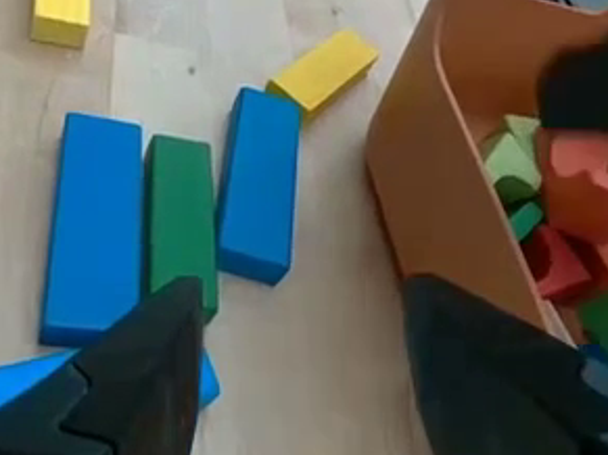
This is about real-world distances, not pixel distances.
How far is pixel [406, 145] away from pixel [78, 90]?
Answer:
approx. 13.9 cm
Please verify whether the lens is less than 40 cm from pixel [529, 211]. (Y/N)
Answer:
Y
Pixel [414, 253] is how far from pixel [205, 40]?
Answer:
approx. 14.9 cm
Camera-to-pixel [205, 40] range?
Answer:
approx. 33.0 cm
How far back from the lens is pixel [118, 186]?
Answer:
approx. 24.1 cm
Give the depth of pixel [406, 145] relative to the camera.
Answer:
approx. 28.0 cm
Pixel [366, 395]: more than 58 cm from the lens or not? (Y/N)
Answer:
N
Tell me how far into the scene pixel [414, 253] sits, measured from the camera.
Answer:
approx. 27.6 cm
